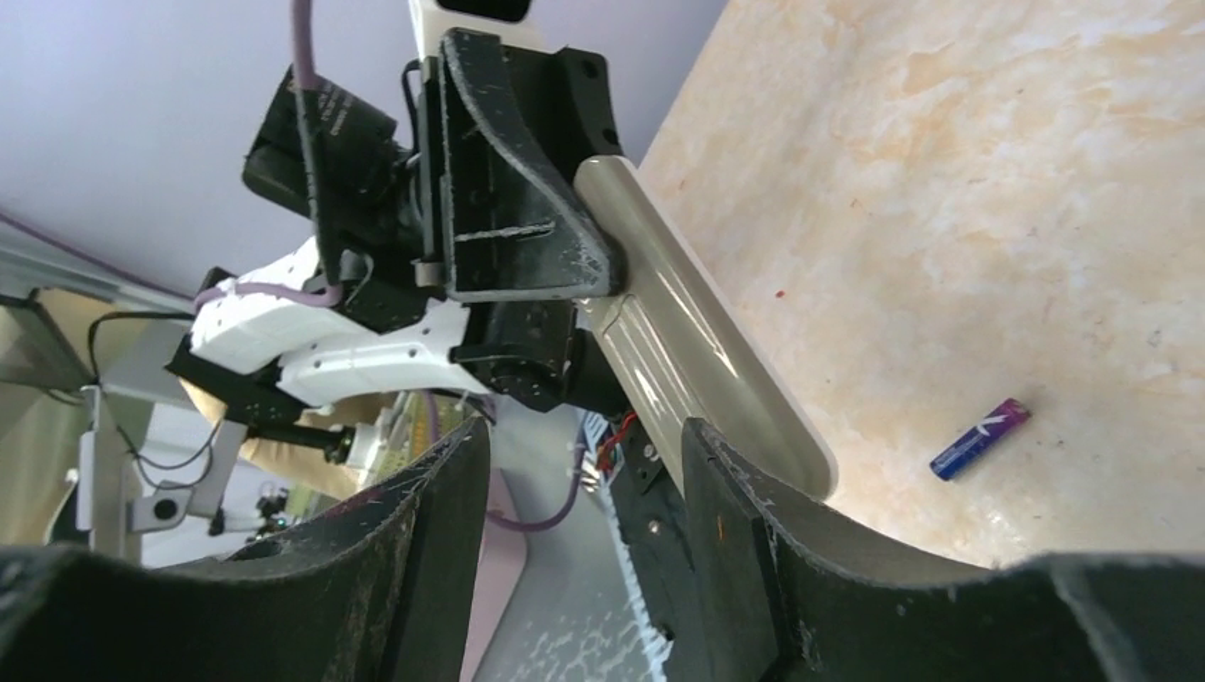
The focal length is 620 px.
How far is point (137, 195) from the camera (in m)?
0.641
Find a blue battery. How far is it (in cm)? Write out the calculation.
Location: (1006, 418)
Edge pixels: (935, 474), (1022, 405)
Size in pixels = sqrt((1022 - 935)^2 + (474 - 405)^2) = 111 px
True size: about 4.3 cm
Depth = focal length * true size / size in pixels = 620 * 4.3 / 111 = 24.0 cm
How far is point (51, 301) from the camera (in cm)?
65.4
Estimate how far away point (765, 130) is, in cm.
47.7
